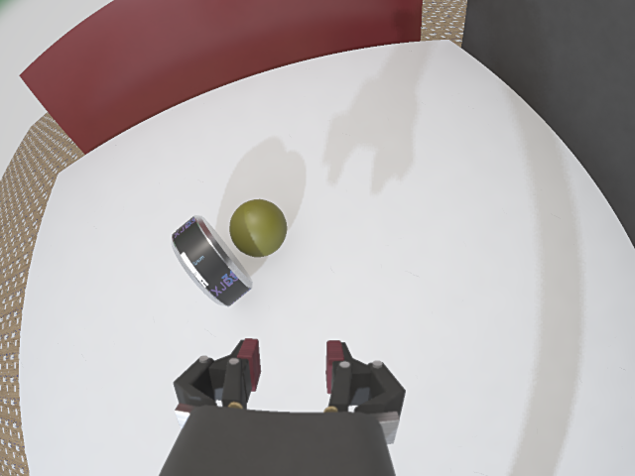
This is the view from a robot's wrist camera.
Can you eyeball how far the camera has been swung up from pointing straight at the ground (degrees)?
29°
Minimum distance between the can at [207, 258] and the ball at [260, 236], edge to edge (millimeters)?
7 millimeters
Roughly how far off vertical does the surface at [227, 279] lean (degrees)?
27°
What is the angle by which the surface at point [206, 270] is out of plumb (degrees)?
49°
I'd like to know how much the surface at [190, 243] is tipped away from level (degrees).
6°
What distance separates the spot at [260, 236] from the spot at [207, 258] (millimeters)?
56 millimeters
